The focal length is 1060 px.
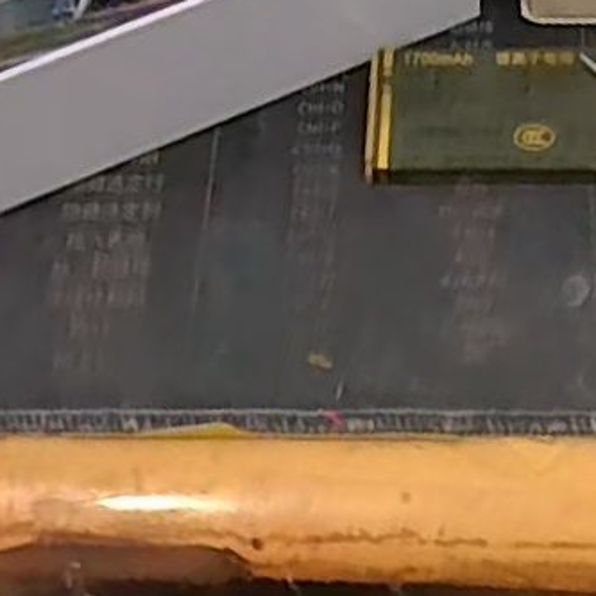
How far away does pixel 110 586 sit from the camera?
299 millimetres

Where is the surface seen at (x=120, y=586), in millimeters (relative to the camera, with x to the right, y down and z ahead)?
(-49, 80, 297)

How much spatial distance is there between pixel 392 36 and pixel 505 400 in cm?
12.5

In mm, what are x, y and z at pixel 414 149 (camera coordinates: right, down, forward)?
(35, -45, 320)

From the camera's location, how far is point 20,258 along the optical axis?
1.087 feet

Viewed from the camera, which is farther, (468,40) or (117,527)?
(468,40)

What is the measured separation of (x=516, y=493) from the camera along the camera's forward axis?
279 mm

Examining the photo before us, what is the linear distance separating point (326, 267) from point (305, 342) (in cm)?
2.5

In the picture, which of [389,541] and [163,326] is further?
[163,326]

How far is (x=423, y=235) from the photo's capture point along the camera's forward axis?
12.28 inches

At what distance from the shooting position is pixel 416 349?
11.68 inches

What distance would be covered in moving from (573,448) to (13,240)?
179 mm

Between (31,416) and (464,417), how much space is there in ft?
0.403

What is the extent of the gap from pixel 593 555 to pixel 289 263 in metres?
0.120

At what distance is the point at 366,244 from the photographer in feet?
1.029

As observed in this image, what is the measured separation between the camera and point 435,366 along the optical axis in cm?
29.4

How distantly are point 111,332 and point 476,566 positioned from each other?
12.5cm

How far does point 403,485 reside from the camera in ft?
0.932

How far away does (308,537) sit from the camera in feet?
0.937

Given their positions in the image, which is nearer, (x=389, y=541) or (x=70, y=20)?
(x=389, y=541)

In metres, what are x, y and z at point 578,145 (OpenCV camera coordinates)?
(0.084, -0.046, 0.310)
